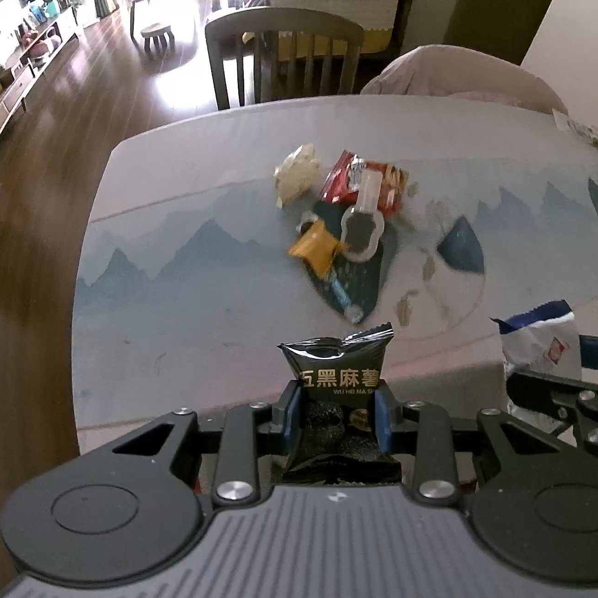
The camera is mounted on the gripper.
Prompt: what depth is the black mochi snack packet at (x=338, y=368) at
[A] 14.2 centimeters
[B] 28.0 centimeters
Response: A

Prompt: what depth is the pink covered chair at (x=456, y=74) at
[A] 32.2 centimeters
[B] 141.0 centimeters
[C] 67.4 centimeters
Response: C

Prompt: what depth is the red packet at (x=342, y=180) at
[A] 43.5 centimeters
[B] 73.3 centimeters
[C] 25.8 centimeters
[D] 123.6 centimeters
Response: A

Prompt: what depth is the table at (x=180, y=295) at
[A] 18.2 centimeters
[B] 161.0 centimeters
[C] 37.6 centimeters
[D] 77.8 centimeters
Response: C

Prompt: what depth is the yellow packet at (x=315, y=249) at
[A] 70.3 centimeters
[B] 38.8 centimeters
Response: B

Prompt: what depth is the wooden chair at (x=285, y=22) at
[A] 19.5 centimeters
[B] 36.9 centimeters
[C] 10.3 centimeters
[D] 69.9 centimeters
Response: D

